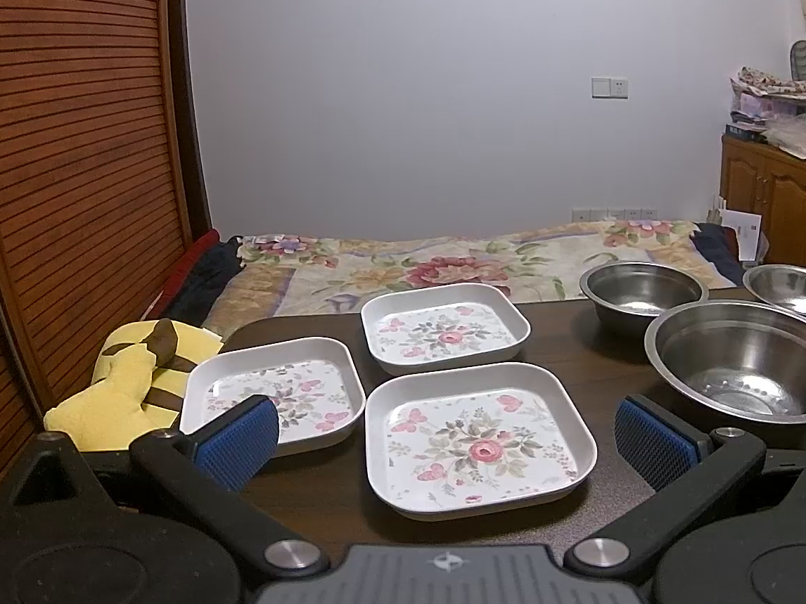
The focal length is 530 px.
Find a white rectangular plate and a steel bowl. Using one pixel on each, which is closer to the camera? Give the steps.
White rectangular plate: pixel (480, 440), depth ≈ 35.9 cm
Steel bowl: pixel (631, 290), depth ≈ 53.7 cm
Depths: 35.9 < 53.7
Closer to the camera: white rectangular plate
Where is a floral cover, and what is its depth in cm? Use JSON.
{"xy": [292, 275], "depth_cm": 132.0}
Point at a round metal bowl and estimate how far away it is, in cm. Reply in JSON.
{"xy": [800, 290], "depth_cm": 49.5}
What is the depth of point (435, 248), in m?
1.553
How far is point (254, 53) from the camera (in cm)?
202.6
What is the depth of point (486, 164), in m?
2.249
